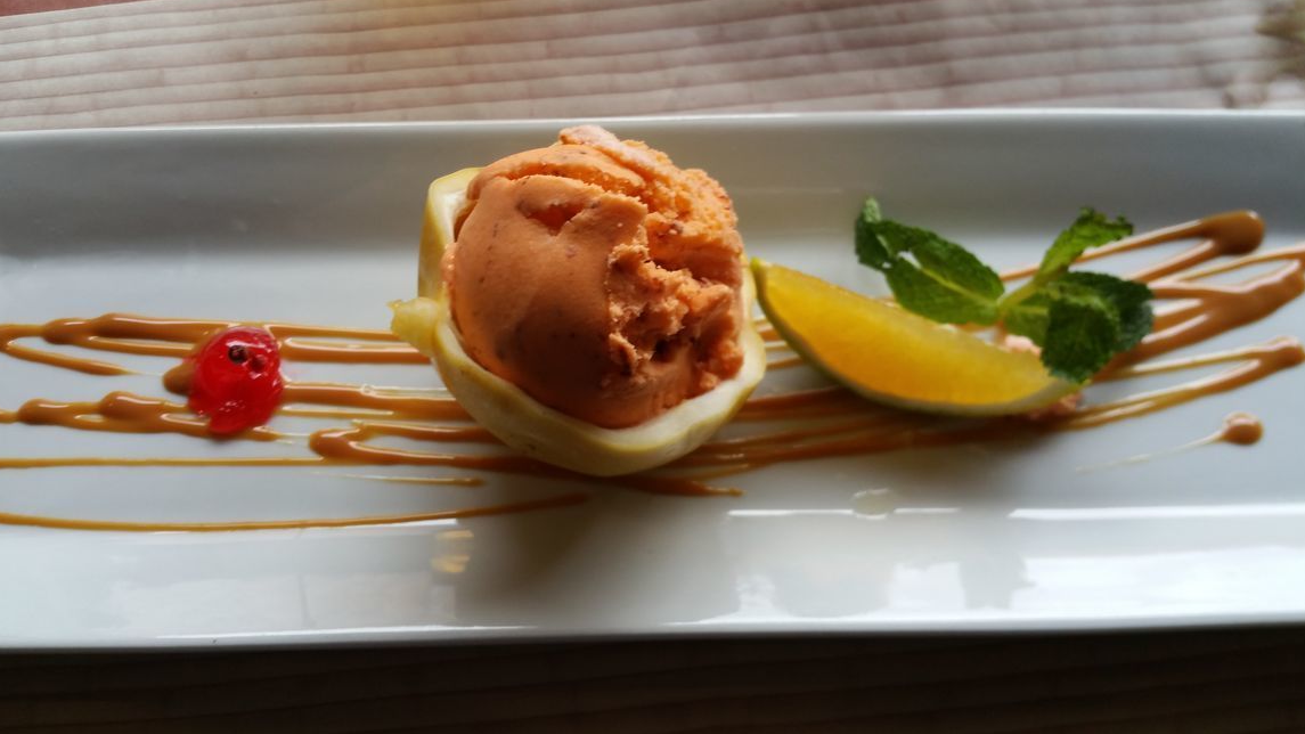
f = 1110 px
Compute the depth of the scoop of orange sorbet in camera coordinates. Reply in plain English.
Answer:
Seen from the camera, the scoop of orange sorbet lies at a depth of 0.18 metres.
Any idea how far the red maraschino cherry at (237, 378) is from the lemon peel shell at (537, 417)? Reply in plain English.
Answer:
The straight-line distance between the red maraschino cherry at (237, 378) and the lemon peel shell at (537, 417) is 0.06 metres.
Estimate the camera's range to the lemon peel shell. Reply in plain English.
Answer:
The depth of the lemon peel shell is 0.18 metres.
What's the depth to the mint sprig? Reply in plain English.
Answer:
The camera sees the mint sprig at a depth of 0.21 metres.
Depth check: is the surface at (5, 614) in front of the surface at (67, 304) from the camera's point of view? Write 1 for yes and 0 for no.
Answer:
1
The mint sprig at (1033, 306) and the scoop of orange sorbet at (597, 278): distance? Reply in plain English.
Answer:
Measured point to point, the mint sprig at (1033, 306) and the scoop of orange sorbet at (597, 278) are 0.09 metres apart.
